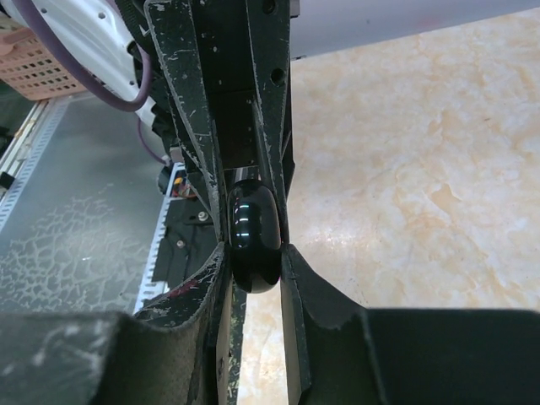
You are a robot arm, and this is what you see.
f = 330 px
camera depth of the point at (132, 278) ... 0.467 m
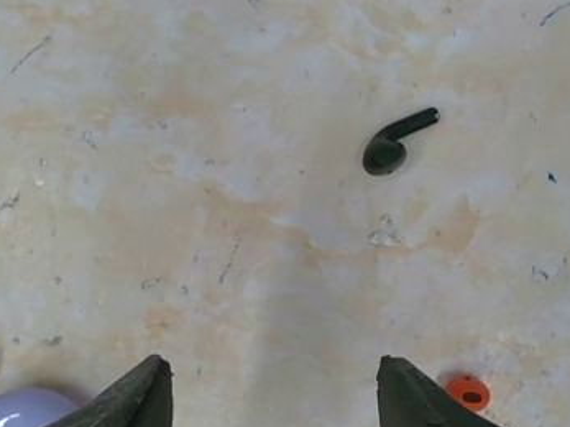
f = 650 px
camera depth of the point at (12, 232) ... 0.242 m
